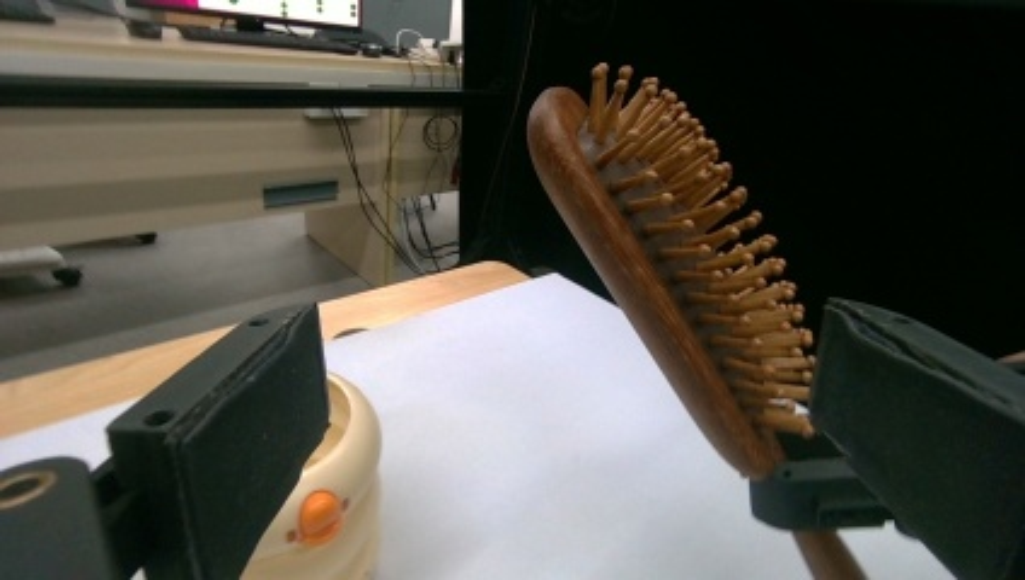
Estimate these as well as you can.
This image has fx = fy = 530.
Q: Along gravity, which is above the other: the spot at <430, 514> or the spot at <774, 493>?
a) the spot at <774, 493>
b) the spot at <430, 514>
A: a
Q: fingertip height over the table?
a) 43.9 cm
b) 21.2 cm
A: b
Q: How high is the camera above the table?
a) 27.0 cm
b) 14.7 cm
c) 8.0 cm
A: a
